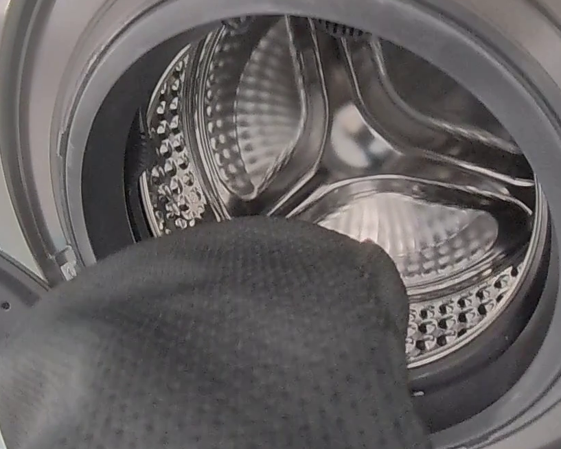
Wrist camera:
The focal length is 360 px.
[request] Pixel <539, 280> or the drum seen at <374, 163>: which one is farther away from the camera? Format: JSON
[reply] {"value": "drum seen at <374, 163>"}
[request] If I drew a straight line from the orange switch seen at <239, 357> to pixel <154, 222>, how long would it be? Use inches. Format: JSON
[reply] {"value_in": null}
